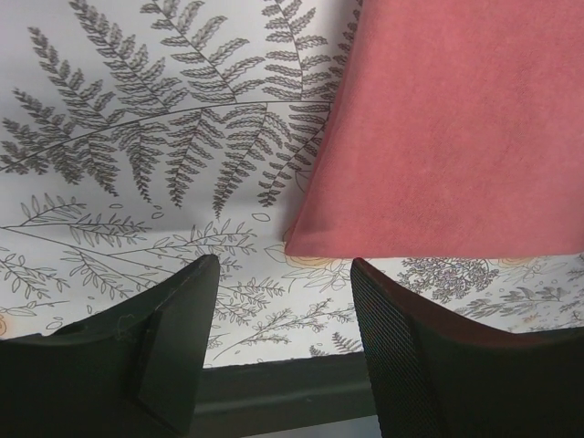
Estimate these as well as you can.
The distance between the lens and point [434, 397] is 2.6 in.
The distance from the camera to point [88, 327] is 3.0 in.
From the lens, point [362, 392] is about 12.6 in away.
The depth of point [310, 297] is 8.5 in.
The camera is separated from point [233, 79] by 5.0 in.
Measured from the camera, point [548, 28] is 5.2 in away.
